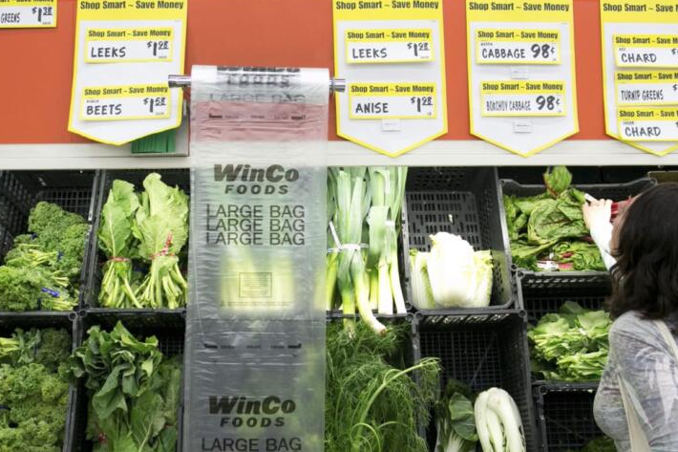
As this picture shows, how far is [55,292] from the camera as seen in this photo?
3.17m

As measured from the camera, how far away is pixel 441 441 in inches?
121

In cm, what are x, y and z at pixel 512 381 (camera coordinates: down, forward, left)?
(73, 323, -81)

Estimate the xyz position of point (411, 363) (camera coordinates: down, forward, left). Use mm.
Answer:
(616, 3097, -322)

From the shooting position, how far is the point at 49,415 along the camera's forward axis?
3.01 m

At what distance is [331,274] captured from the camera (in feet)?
10.7

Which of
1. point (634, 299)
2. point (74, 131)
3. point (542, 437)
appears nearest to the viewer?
point (634, 299)

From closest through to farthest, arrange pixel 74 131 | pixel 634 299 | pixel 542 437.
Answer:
pixel 634 299
pixel 74 131
pixel 542 437

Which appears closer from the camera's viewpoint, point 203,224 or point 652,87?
point 203,224

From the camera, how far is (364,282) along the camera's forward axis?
3.23m

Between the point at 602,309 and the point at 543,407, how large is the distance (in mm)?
620

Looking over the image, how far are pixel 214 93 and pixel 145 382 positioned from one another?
1515 millimetres

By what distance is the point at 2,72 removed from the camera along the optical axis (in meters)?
2.42

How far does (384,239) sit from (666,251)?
1.74 meters

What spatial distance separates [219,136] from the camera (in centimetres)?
200

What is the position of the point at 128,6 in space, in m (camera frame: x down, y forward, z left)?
(-0.76, 2.43, 0.73)

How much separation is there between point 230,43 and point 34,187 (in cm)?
186

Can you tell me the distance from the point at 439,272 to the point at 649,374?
1597mm

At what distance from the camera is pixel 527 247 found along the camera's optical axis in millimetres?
3518

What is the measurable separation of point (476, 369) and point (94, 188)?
6.84ft

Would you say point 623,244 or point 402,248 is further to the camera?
point 402,248

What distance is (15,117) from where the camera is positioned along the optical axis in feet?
7.87

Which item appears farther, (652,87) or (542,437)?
(542,437)
